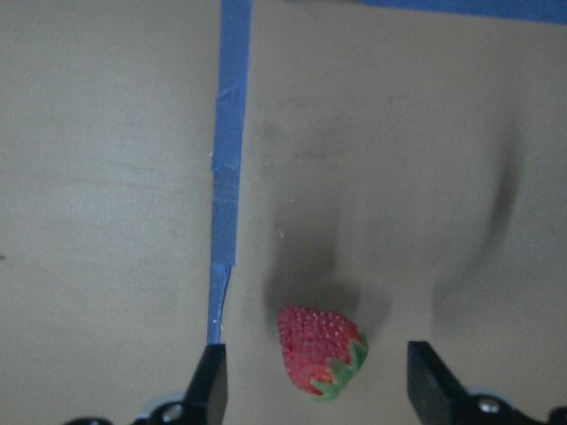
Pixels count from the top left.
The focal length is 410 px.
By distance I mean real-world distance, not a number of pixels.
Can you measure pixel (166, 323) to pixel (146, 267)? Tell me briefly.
Looks like 2.7 cm.
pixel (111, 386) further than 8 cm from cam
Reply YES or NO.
YES
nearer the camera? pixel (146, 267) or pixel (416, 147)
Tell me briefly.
Pretty sure it's pixel (416, 147).
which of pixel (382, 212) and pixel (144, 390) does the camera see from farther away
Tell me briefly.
Farther: pixel (144, 390)
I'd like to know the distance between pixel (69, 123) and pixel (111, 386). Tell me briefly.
Roughly 12.0 cm.
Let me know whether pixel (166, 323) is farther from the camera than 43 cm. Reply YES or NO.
NO
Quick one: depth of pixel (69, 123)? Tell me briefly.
Roughly 15.0 cm.
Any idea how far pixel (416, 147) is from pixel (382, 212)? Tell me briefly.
Somewhere around 2.6 cm.
